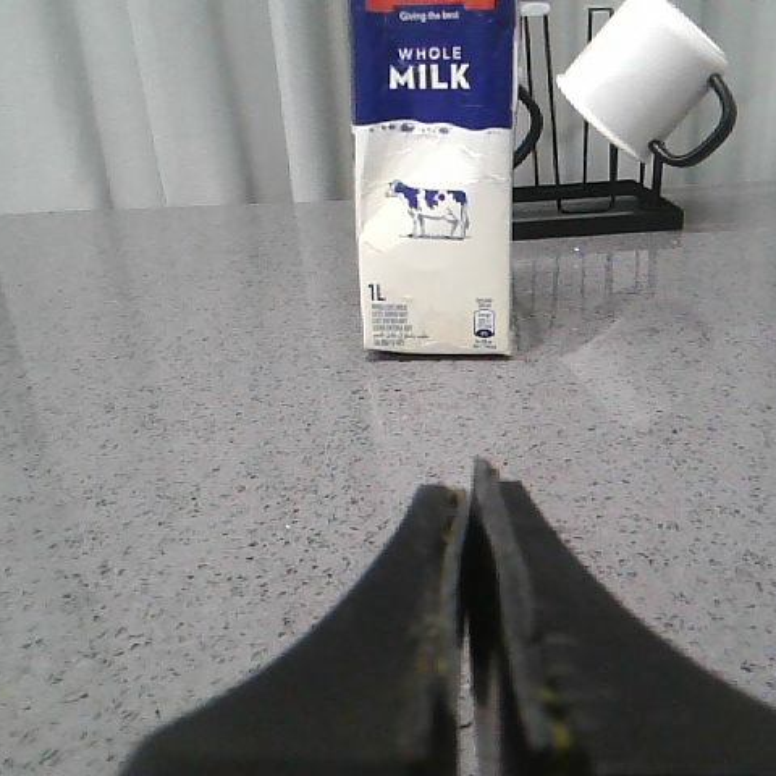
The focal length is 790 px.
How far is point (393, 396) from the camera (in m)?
0.36
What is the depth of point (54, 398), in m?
0.37
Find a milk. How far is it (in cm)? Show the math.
Position in the image: (435, 180)
Opposite edges: (354, 177), (511, 177)
Size in pixels = 511 − 354 = 157 px
Real size ≈ 7.1 cm
Depth = focal length × real size ÷ size in pixels = 790 × 7.1 ÷ 157 = 35.7 cm
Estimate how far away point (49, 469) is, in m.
0.31
